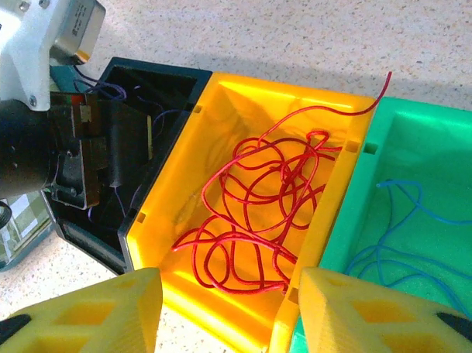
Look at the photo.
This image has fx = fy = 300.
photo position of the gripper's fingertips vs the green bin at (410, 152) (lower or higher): Lower.
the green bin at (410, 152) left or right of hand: Right.
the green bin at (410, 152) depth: 19.7 cm.
